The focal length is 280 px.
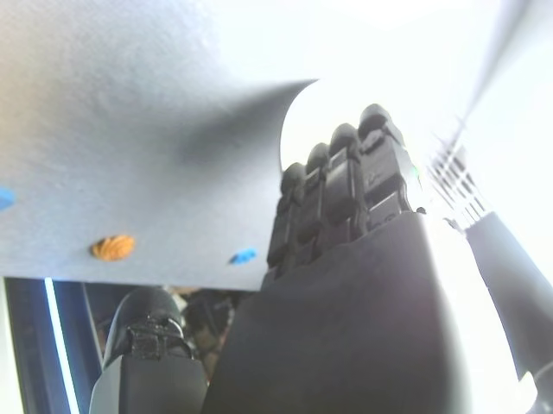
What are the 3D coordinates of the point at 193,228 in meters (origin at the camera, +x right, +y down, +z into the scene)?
(-0.138, 0.011, 0.382)

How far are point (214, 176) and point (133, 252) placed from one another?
0.156 metres

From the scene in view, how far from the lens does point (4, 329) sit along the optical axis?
43.8cm

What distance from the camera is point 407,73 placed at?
1.039 feet

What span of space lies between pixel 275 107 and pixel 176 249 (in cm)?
26.4

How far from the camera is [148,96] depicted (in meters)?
0.190

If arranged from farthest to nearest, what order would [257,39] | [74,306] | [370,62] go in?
[74,306], [370,62], [257,39]

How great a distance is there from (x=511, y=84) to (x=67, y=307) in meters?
0.837

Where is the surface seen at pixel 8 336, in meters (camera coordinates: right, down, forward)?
(-0.457, 0.186, 0.436)

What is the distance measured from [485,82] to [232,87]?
16.37 inches

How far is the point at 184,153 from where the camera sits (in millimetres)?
253

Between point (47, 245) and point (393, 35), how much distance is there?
0.378 m

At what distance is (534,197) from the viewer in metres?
0.476

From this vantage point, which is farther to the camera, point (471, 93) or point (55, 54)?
point (471, 93)

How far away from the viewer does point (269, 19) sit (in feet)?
0.610

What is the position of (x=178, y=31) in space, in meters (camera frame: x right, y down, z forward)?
(-0.068, -0.110, 0.165)

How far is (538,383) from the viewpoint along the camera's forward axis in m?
0.541

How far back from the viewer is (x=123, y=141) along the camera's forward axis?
211mm

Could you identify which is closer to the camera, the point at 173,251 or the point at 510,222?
the point at 173,251

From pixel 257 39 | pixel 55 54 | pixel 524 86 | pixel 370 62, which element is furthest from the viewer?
pixel 524 86

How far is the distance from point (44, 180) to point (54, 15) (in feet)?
0.408

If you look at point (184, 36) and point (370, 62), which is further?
point (370, 62)

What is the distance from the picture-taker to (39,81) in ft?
0.490
